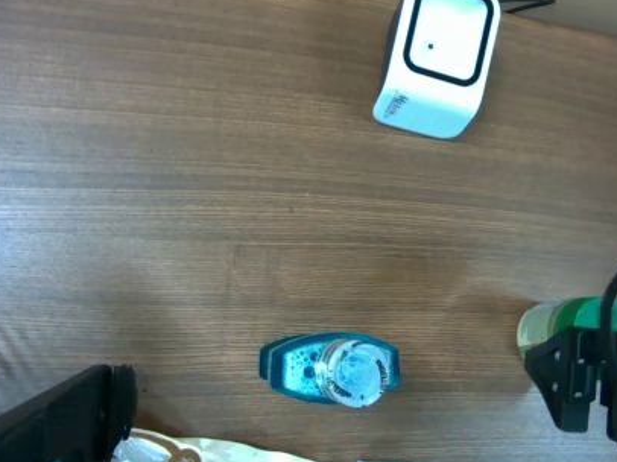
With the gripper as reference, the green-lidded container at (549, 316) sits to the right.
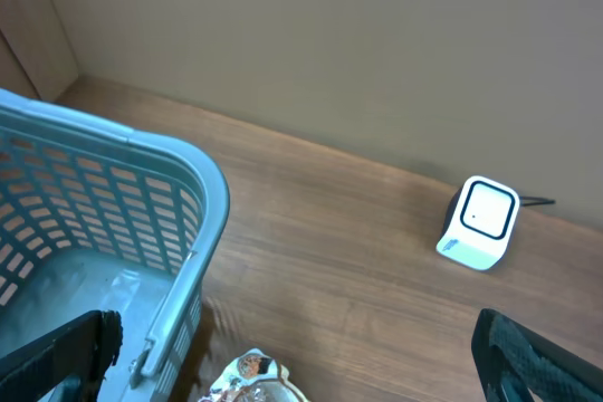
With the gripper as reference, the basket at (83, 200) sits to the left.
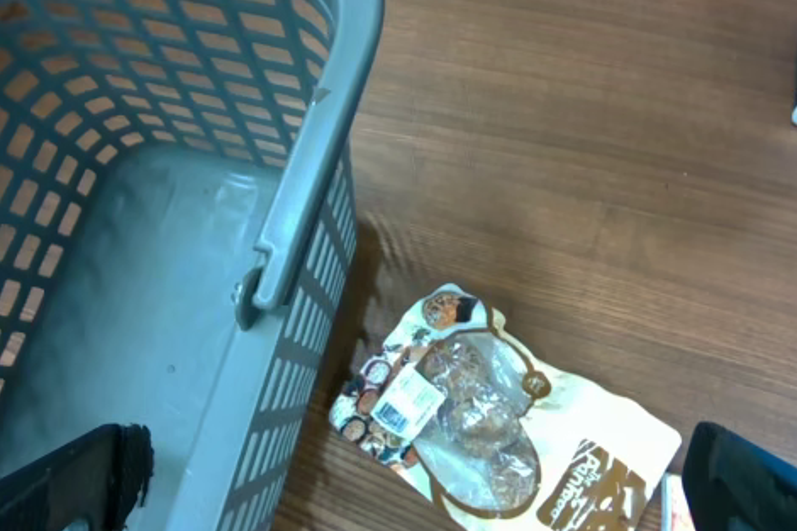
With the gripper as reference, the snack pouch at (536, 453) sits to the right.
